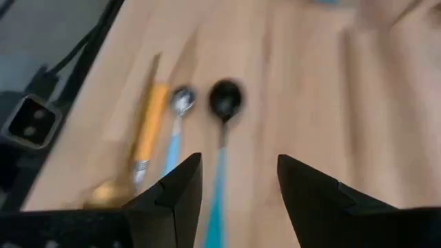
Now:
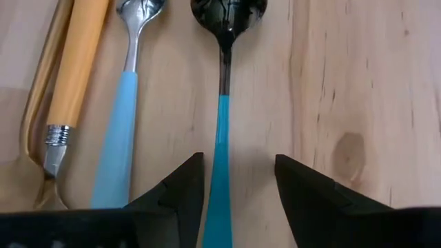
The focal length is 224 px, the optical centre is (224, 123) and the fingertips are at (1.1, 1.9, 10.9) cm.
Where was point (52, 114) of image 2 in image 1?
[138, 154]
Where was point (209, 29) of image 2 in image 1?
[216, 113]
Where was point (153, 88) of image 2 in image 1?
[186, 144]
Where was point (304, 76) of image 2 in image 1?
[263, 141]
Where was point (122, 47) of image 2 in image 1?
[172, 122]
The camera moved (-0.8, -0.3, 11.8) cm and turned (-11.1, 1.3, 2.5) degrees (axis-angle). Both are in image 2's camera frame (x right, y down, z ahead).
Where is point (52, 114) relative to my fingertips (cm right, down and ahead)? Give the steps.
Same point in image 1: (138, 154)
Lens distortion: small
Without the rotation = (138, 154) rotated by (11.1, -1.3, -2.5) degrees = (133, 114)
Disparity in x = 133 - 52 = 81 px
Pixels from centre = 133 - 224 = -91 px
Depth = (focal length * move right - pixels from centre * move ahead) / disparity = (224 * (-0.8) - (-91) * 11.8) / 81 = (-179.2 - (-1073.8)) / 81 = 894.6 / 81 = 11.0 cm
Right of the camera: about -8.6 cm
Down from the camera: about -0.4 cm
From the fingertips = (right, down, depth) - fingertips = (-8.6, -0.4, 11.0) - (1.1, 1.9, 10.9) = (-9.7, -2.3, 0.1) cm
Between the fingers? no
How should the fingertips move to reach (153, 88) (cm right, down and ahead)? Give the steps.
Same point in image 1: (186, 144)
Lens distortion: small
Without the rotation = (186, 144) rotated by (11.1, -1.3, -2.5) degrees = (181, 102)
Disparity in x = 181 - 153 = 28 px
Pixels from centre = 181 - 224 = -43 px
Depth = (focal length * move right - pixels from centre * move ahead) / disparity = (224 * (-0.8) - (-43) * 11.8) / 28 = (-179.2 - (-507.4)) / 28 = 328.2 / 28 = 11.7 cm
Right of the camera = (x - centre x) * depth / focal length = (153 - 224) * 11.7 / 224 = -3.7 cm
Down from the camera = (y - centre y) * depth / focal length = (88 - 123) * 11.7 / 224 = -1.8 cm
From the fingertips = (right, down, depth) - fingertips = (-3.7, -1.8, 11.7) - (1.1, 1.9, 10.9) = (-4.8, -3.7, 0.8) cm
Between the fingers? no
